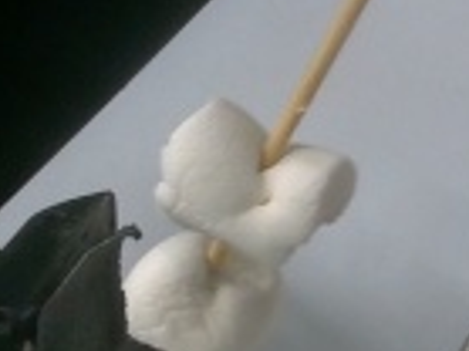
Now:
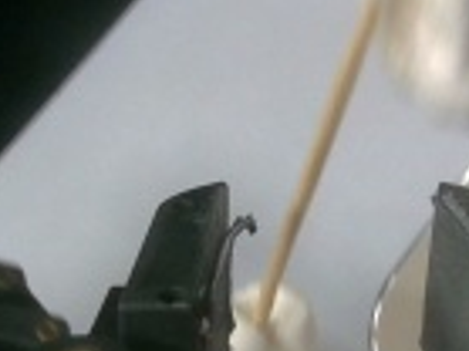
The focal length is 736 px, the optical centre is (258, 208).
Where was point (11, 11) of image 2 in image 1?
out of view
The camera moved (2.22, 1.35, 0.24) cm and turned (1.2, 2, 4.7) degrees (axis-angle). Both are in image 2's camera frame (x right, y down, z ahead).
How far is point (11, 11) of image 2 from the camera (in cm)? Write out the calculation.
Match in image 1: out of view, so can't triangulate
Depth by eye ~ 99.7 cm
